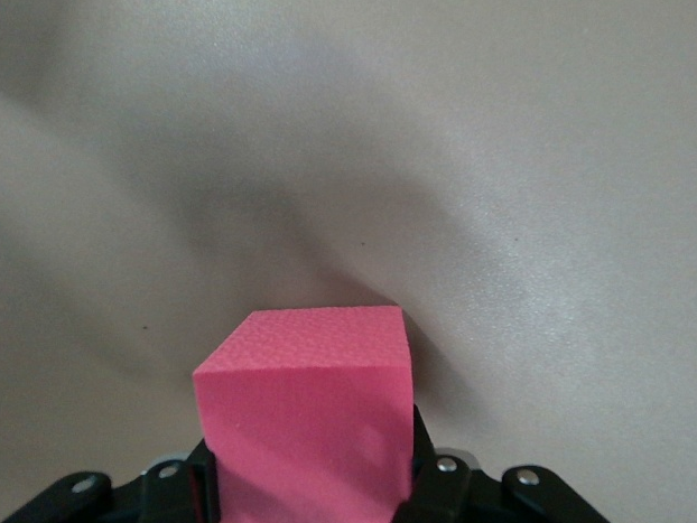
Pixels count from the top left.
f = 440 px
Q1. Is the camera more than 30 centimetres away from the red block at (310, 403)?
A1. No

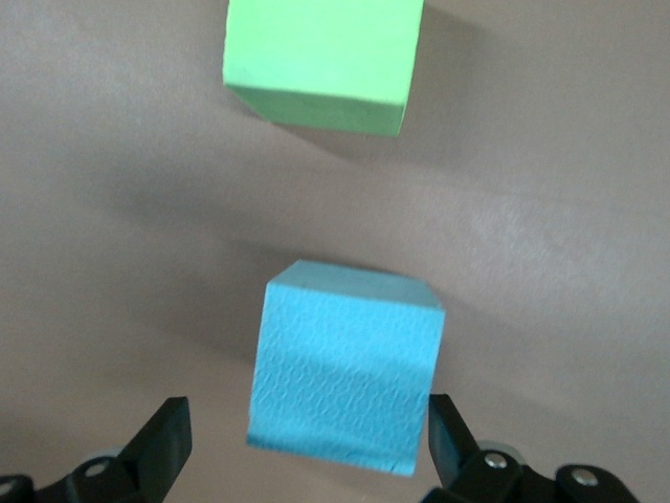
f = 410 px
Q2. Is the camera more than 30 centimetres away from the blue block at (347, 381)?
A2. No

